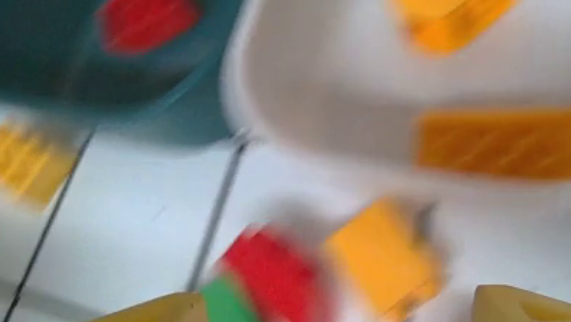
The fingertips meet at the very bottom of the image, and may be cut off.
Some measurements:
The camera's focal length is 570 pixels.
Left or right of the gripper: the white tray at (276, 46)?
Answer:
left
